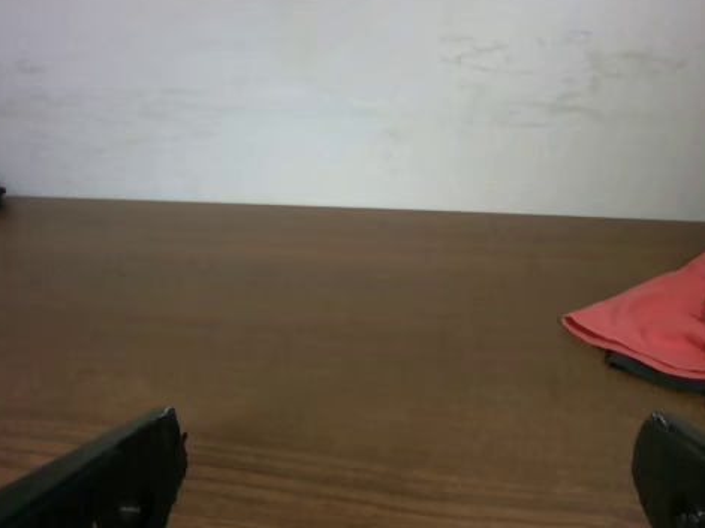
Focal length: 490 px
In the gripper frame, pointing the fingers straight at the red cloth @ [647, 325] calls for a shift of 0.196 metres right and 0.147 metres down.
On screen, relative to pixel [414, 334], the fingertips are lower.
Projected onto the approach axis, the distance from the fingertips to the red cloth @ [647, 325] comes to 0.271 metres.
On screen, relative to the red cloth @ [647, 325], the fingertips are lower.
